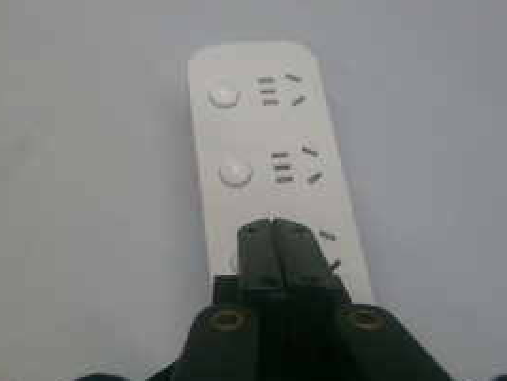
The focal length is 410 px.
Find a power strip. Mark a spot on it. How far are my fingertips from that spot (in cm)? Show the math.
Where the fingertips would meet: pixel (259, 250), depth ≈ 11.2 cm
Power strip: pixel (264, 140), depth ≈ 19.2 cm
Ahead = object depth - fingertip depth = 19.2 - 11.2 = 8.0 cm
Right of the fingertips ≈ 0.9 cm
Down from the fingertips ≈ -4.7 cm
Distance = sqrt(ahead^2 + right^2 + down^2) = sqrt(8.0^2 + 0.9^2 + (-4.7)^2) = 9.3 cm
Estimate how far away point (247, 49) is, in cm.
20.9
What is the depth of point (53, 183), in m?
0.214
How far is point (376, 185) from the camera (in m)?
0.227
